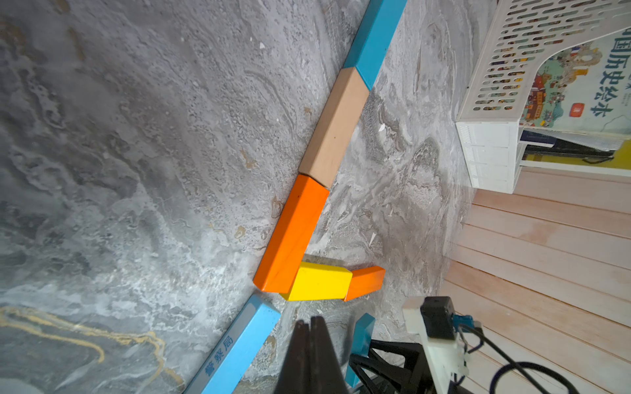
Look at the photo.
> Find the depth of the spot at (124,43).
The camera is 10 centimeters from the spot at (124,43).
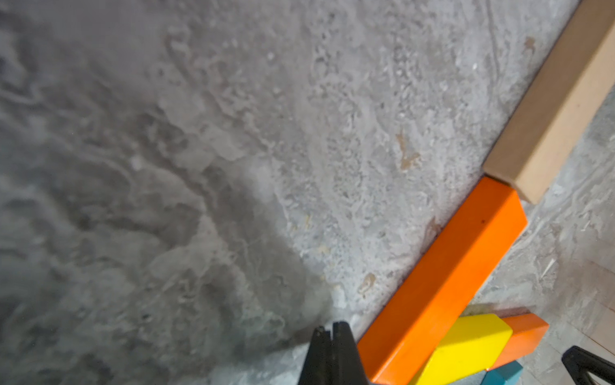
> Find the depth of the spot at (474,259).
The camera is 10 centimeters from the spot at (474,259).
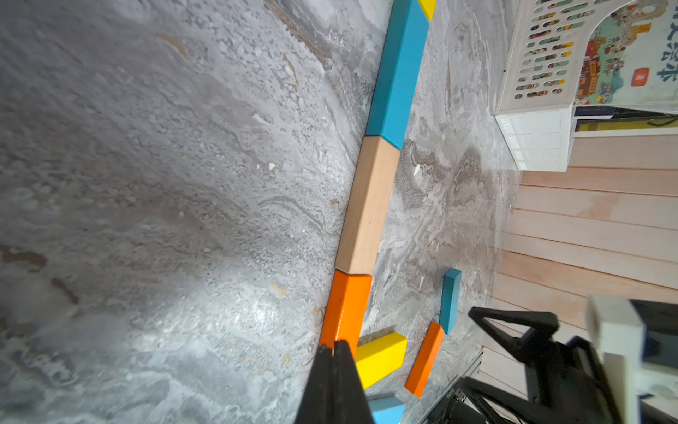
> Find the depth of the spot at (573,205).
The camera is 62 centimeters from the spot at (573,205).
